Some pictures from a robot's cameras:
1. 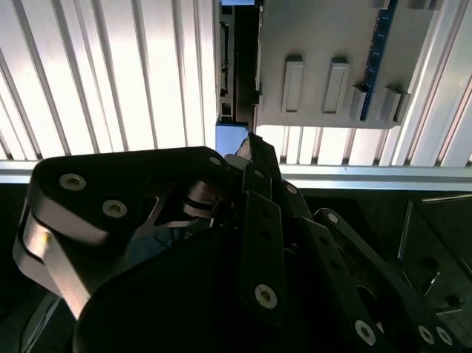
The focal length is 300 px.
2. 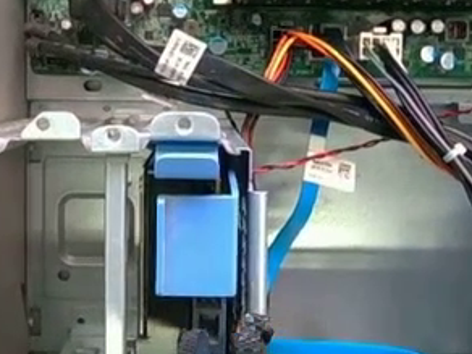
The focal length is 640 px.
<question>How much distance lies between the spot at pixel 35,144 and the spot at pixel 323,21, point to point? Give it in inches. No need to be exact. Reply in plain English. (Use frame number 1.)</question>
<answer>I'd say 15 inches.</answer>
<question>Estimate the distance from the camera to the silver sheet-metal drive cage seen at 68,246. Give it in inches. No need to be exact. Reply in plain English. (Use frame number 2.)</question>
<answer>It's roughly 13 inches from the lens.</answer>
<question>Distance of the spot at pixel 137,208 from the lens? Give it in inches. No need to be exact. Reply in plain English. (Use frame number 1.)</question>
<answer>Around 3 inches.</answer>
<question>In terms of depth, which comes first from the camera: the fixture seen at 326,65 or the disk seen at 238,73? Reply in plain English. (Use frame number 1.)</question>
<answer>Looks like the disk.</answer>
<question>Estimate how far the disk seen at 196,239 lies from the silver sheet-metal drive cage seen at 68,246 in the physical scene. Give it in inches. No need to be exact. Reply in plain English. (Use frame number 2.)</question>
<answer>I get 7 inches.</answer>
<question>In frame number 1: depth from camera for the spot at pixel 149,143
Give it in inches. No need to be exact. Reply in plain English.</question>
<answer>Approximately 15 inches.</answer>
